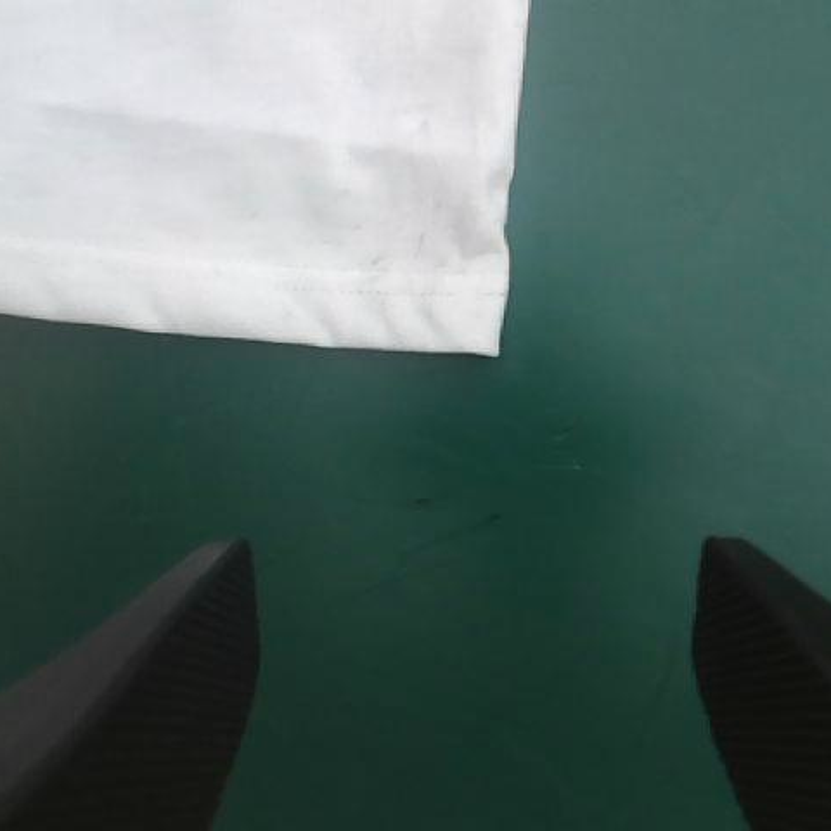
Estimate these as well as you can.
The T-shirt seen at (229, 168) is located 14 cm from the end effector's fingertips.
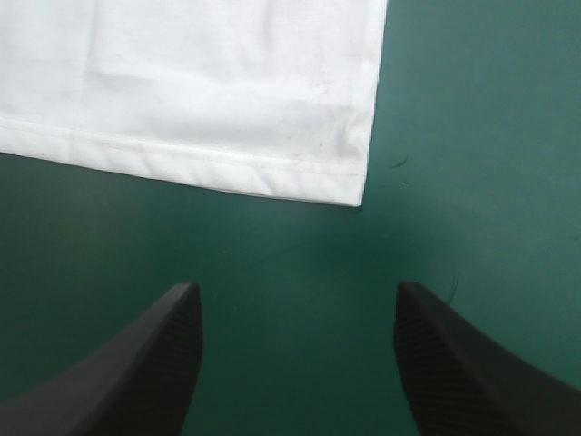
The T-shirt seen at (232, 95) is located 15 cm from the end effector's fingertips.
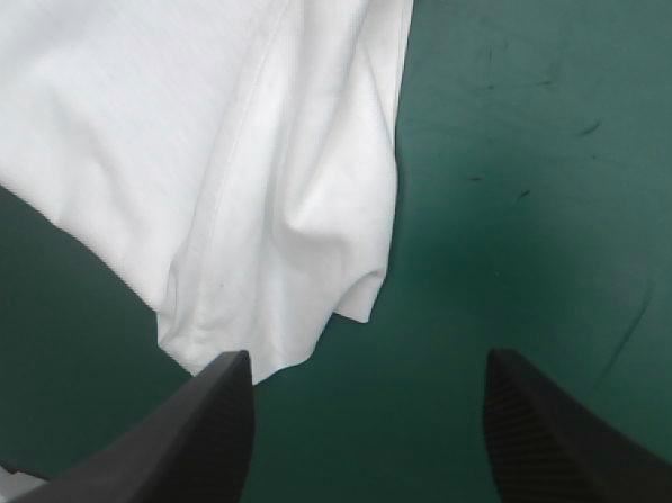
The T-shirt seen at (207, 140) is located 15 cm from the end effector's fingertips.
